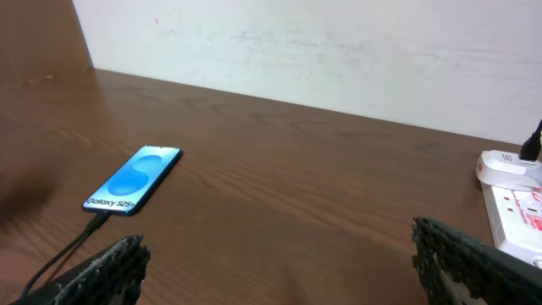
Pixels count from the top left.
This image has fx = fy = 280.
The forward distance from the fingertips along the gripper's pointing direction to the black connector at column 531, row 147 is 246 millimetres.
In the left-right direction, the black connector at column 531, row 147 is displaced from the claw by 331 millimetres right.
